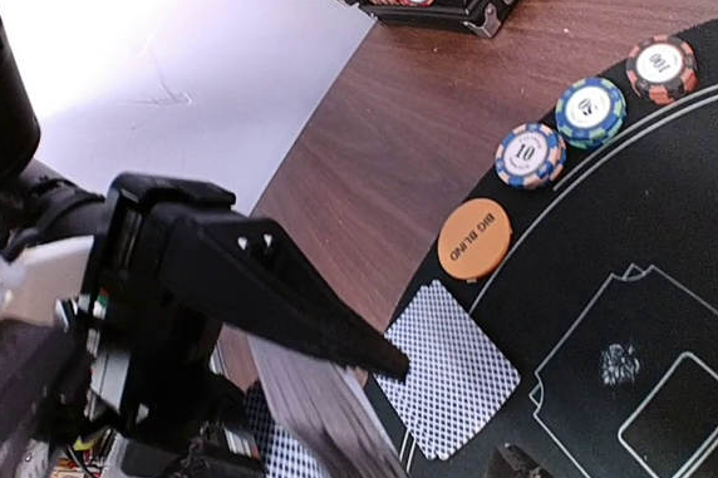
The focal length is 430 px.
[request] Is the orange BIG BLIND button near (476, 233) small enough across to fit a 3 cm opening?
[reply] no
